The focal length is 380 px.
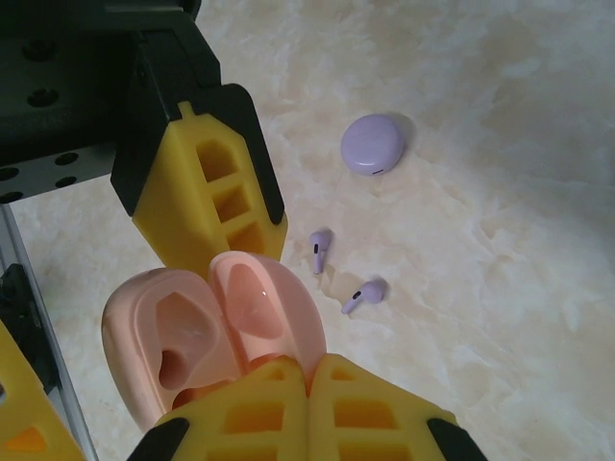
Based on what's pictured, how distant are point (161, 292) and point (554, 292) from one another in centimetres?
23.0

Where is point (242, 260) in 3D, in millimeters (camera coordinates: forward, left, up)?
(85, 15, -6)

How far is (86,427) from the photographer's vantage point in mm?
365

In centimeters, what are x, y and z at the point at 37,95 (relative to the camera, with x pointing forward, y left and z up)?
(9.0, 6.5, 3.4)

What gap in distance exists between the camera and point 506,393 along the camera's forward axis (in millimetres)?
220

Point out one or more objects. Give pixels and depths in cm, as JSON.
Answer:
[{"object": "purple case", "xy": [375, 144], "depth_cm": 28.6}, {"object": "purple earbuds", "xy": [364, 295], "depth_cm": 26.5}, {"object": "pink case", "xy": [184, 336], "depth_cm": 8.7}]

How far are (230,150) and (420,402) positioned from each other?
2.88 inches

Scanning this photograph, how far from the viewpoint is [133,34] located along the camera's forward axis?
0.085 metres

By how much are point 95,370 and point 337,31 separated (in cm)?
41.7

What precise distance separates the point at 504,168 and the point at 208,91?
0.742ft

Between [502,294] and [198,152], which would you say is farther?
[502,294]

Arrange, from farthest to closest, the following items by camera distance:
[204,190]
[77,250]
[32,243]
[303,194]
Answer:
1. [32,243]
2. [77,250]
3. [303,194]
4. [204,190]

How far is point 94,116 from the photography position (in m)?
0.105

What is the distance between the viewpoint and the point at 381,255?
0.279 metres

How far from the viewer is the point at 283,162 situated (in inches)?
13.65

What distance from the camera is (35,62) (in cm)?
8.1

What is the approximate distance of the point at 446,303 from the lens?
249 mm

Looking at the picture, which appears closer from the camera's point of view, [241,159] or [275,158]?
[241,159]
